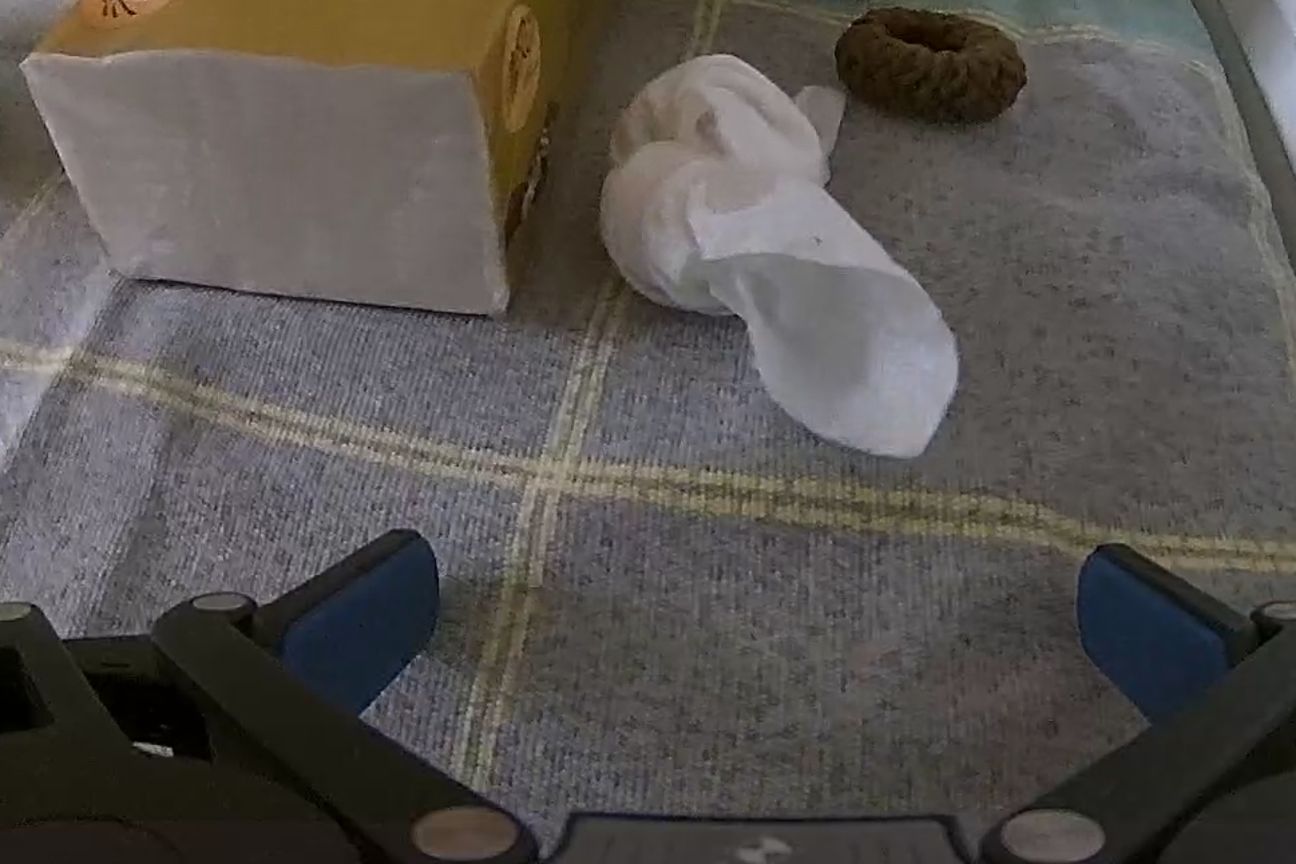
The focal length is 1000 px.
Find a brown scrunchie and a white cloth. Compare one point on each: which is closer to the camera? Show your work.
Brown scrunchie: at (926, 64), depth ≈ 20.9 cm
White cloth: at (717, 210), depth ≈ 16.1 cm
Depths: 16.1 < 20.9
Closer to the camera: white cloth
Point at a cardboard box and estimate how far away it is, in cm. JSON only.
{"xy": [316, 88], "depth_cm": 14.6}
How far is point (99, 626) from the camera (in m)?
0.135
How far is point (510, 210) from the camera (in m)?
0.171
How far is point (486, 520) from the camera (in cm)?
15.8
